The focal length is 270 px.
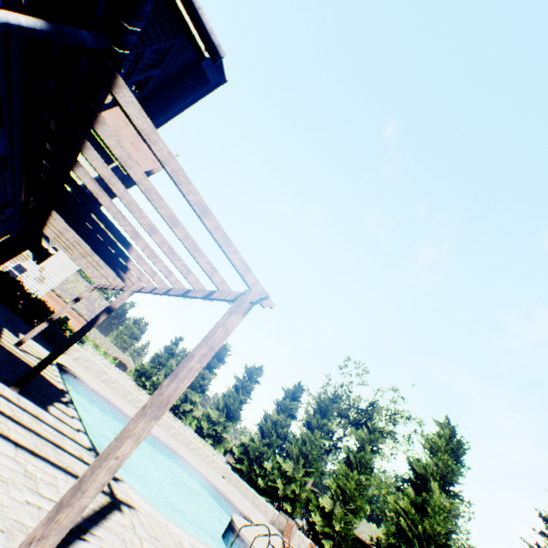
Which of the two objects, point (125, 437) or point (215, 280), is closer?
point (125, 437)

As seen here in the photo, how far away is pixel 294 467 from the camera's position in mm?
24562

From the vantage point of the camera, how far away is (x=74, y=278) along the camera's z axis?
44719mm

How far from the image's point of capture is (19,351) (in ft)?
28.8

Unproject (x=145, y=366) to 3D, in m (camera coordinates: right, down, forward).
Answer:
(-23.65, 17.17, 50.62)

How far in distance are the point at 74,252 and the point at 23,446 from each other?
653cm

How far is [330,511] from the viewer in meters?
21.2

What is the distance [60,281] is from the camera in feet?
80.4

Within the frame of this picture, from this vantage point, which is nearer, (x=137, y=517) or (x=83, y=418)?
(x=137, y=517)

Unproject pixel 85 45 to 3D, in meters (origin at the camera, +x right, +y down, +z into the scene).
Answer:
(-1.55, -1.87, 2.24)

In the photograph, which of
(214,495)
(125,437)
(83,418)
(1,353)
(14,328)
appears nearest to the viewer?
(125,437)

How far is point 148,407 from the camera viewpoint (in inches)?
103

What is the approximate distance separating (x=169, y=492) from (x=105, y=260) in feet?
56.7

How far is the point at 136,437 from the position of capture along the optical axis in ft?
8.20

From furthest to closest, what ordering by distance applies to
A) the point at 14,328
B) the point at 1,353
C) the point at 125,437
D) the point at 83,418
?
1. the point at 83,418
2. the point at 14,328
3. the point at 1,353
4. the point at 125,437

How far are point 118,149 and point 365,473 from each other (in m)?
28.3

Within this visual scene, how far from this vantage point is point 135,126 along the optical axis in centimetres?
259

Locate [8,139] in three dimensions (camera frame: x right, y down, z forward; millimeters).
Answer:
(-3625, -1833, 3748)

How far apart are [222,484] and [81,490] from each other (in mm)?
21543

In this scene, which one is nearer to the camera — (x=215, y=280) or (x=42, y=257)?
(x=215, y=280)

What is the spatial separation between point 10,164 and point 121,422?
15798mm

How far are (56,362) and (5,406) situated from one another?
29.5 feet

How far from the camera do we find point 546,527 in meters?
16.0
